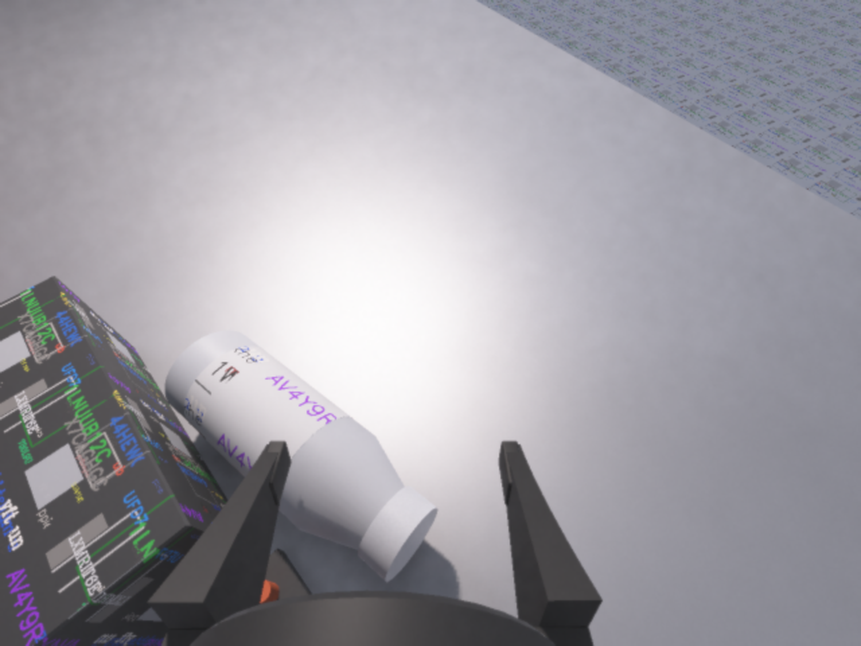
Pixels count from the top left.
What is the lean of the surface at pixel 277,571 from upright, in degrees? 90 deg
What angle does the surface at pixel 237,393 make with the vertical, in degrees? 86 deg
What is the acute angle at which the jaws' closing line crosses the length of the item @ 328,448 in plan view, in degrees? 38 deg
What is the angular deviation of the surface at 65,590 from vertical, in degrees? 90 deg
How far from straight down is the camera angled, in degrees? 36 deg
